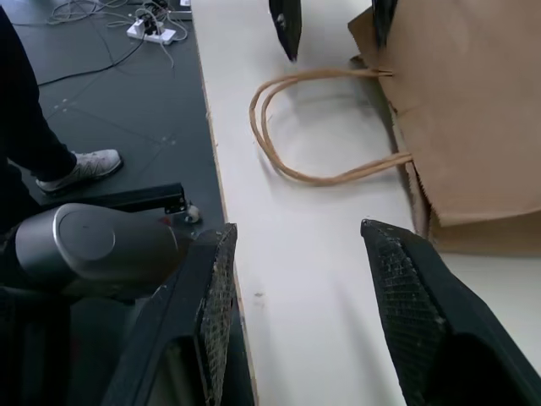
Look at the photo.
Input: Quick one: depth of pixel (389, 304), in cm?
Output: 8.3cm
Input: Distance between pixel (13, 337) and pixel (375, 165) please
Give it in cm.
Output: 34.1cm
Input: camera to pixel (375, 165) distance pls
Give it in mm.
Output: 212mm
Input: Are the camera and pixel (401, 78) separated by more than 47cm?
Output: No
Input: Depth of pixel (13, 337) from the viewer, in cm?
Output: 29.3cm
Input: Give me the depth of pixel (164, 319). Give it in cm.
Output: 6.2cm
